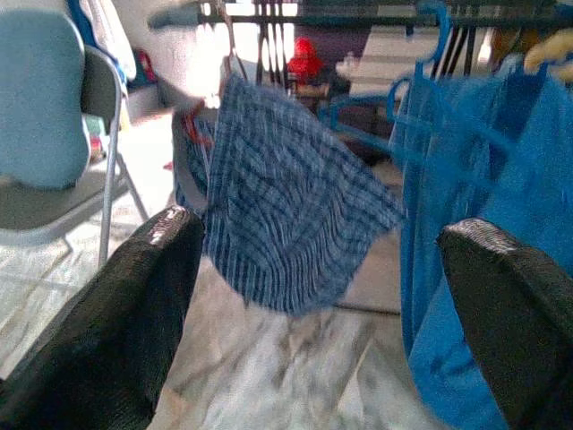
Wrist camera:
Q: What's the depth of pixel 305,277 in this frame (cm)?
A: roughly 50.1 centimeters
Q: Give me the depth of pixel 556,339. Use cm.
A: roughly 6.1 centimeters
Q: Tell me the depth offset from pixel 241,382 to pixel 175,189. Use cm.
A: roughly -26.8 centimeters
